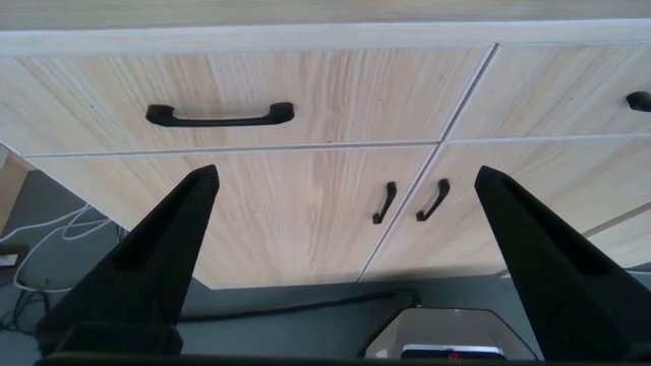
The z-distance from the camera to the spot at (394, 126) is 34.3 centimeters.
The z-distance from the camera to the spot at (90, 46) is 23.4 centimeters.
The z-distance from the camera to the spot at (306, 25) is 23.3 centimeters.
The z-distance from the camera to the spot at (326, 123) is 33.1 centimeters.
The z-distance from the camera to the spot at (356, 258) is 78.0 centimeters.
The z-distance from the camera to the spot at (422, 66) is 27.4 centimeters.
